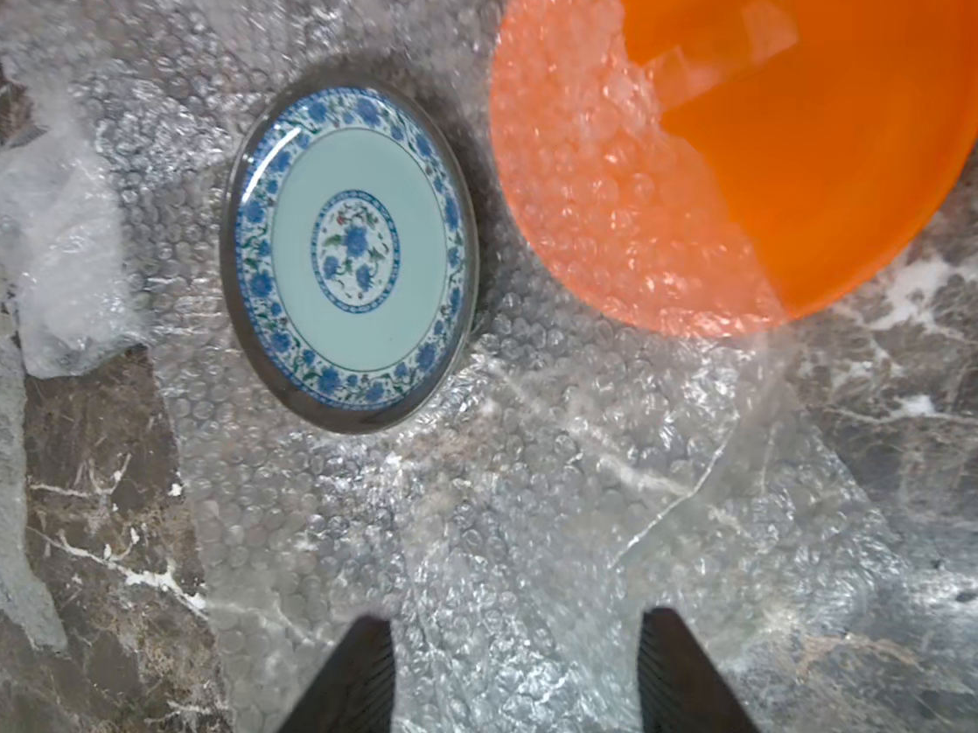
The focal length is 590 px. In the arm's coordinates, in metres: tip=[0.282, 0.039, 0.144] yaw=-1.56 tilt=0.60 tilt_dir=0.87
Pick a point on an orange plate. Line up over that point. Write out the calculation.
Orange plate: pixel (813, 42)
Spot straight below the gripper: (688, 427)
Offset right in the image ≈ 0.036 m
Offset up in the image ≈ 0.120 m
Image right, in the arm's axes = (cos(yaw), sin(yaw)) = (cos(-1.56), sin(-1.56)) = (0.011, -1.000)
Image up, in the arm's axes = (-sin(yaw), cos(yaw)) = (1.000, 0.011)
Move = offset right × image right + offset up × image up = 0.036 × (0.011, -1.000) + 0.120 × (1.000, 0.011) = (0.120, -0.035) m
Target = tip + move = (0.282, 0.039) + (0.120, -0.035) = (0.402, 0.004) m
Distance to move = √(0.120² + (-0.035)²) = 0.125 m
Lined up to begin with (within 0.02 m)? 0.125 ≥ 0.02, so no
